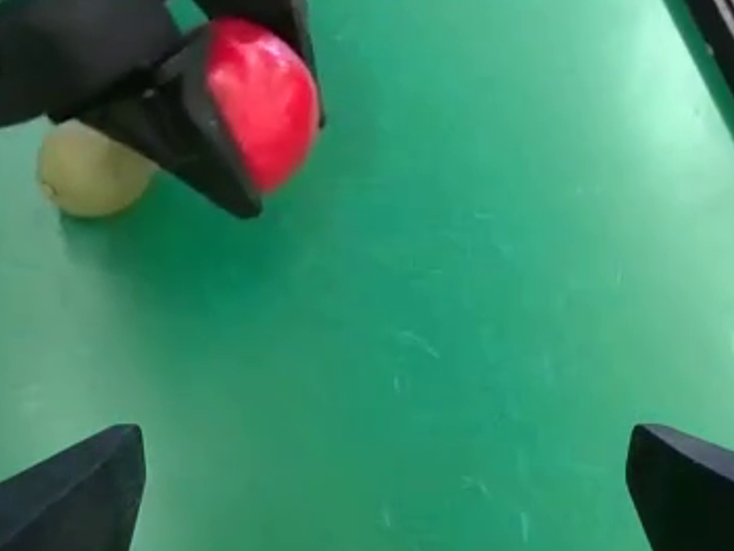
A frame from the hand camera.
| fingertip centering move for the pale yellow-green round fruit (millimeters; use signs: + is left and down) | (+123, -22) |
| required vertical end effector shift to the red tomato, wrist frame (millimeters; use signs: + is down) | -62 |
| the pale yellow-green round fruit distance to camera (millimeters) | 307 |
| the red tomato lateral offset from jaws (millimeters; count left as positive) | +40 |
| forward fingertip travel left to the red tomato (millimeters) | 172 |
